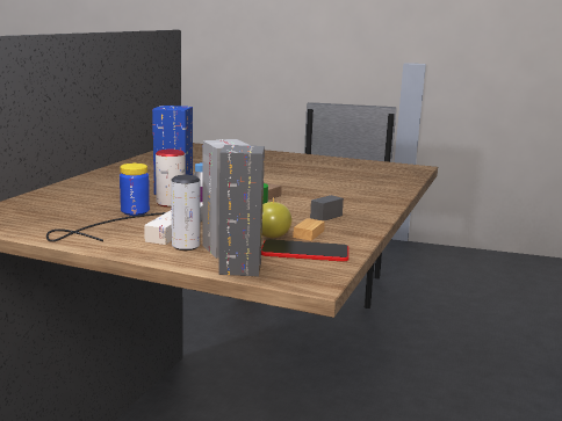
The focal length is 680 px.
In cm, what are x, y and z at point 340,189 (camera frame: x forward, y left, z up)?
(173.0, -15.0, 5.2)

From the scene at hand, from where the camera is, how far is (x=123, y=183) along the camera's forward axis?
142.6 cm

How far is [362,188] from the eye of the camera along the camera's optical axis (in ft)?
5.74

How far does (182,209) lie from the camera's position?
121.7 centimetres

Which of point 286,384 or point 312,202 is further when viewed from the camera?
point 286,384

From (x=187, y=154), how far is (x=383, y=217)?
0.48 meters

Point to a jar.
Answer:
[134,189]

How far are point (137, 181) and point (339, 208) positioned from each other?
43.9 cm

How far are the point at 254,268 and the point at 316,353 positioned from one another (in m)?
1.59

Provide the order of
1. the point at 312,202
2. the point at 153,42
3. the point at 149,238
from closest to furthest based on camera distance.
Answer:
the point at 149,238, the point at 312,202, the point at 153,42

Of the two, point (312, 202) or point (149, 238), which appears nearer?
point (149, 238)

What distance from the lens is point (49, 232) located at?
1.30 m

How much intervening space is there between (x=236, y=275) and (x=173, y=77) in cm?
123.6

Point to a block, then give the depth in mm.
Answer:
[309, 229], 1331 mm

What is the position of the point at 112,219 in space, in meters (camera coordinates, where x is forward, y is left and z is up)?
(1.397, 0.353, -0.019)

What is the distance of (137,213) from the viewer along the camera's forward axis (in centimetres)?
144.2

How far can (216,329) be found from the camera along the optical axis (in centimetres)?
279.1

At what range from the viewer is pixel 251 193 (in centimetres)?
109.4

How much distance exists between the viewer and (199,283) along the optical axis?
113.2cm
